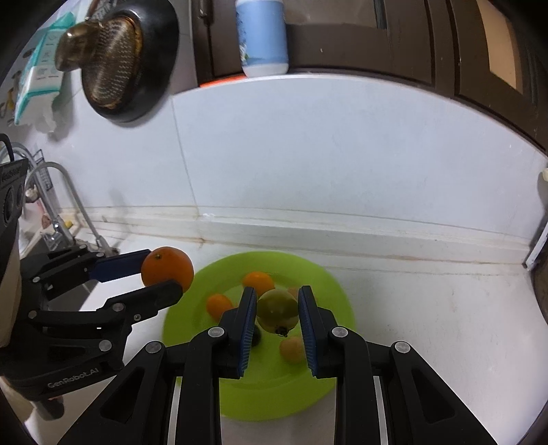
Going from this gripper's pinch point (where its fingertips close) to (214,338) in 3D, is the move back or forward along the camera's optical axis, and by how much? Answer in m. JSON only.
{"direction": "back", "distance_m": 0.057}

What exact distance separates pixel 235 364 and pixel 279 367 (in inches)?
5.92

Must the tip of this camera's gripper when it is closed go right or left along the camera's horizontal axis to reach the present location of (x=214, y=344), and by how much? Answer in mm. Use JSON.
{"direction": "left", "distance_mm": 25}

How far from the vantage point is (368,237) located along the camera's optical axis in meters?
0.286

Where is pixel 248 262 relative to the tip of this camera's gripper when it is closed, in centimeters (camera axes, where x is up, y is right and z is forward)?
(-0.1, -4.1, 16.1)

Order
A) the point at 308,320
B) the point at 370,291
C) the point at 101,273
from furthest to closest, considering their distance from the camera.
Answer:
the point at 370,291, the point at 101,273, the point at 308,320

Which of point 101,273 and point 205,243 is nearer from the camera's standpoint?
point 101,273

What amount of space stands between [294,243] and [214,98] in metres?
0.237

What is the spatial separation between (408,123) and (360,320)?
24.4cm

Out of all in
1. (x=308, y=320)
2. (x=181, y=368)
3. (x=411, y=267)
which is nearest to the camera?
(x=181, y=368)

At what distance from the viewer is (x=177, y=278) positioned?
130mm

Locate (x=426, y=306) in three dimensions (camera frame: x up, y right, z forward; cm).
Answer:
(-9.7, 20.4, 22.3)

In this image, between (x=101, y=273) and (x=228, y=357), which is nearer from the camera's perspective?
(x=228, y=357)

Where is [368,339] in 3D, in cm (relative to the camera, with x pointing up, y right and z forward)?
(-11.9, 10.5, 20.5)

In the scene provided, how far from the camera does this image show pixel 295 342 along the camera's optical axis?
18.6 centimetres

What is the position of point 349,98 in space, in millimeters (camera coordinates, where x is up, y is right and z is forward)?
(153, 81, 189)

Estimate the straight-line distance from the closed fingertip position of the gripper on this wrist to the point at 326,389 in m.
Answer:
0.116

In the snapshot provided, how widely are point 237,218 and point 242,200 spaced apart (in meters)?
0.032

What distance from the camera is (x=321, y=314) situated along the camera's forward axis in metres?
0.093

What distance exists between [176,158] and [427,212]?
38.4 centimetres

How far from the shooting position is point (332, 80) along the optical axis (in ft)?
0.591

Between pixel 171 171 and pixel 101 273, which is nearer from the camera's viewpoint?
pixel 101 273

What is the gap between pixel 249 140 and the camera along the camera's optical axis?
0.247 metres

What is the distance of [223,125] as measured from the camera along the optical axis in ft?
0.785

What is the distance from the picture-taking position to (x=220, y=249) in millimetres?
343

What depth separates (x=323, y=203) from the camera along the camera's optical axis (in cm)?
28.5

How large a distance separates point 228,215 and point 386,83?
0.294 metres
